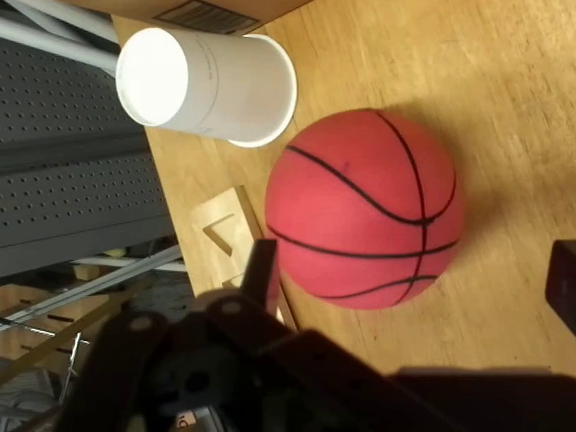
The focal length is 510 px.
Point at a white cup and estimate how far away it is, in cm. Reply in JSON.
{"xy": [205, 84], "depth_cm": 31.0}
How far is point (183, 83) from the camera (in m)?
0.299
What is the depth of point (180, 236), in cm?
45.1
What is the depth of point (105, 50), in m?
1.032
